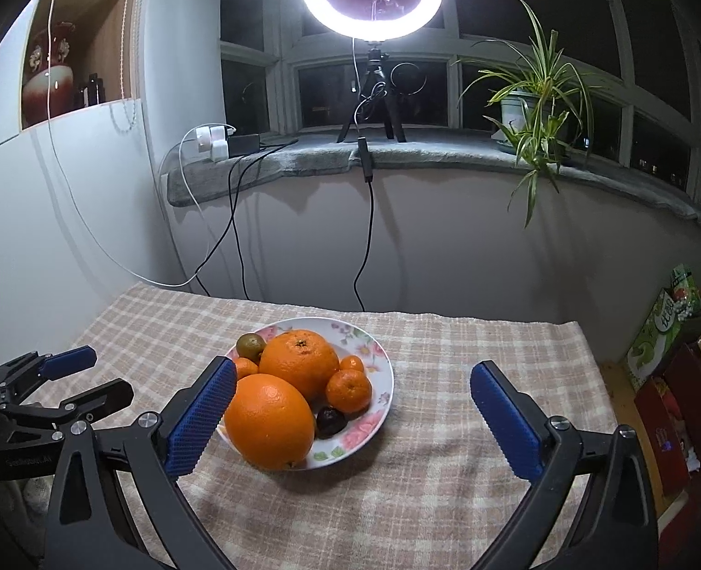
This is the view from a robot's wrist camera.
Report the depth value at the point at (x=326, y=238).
50.4 cm.
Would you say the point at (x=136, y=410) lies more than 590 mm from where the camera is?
No.
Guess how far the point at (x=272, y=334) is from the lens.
31.0 cm.
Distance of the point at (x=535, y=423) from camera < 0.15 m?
Yes.
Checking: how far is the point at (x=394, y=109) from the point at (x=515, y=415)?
49.7 cm.
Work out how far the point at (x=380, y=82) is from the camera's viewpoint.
40.0 cm.
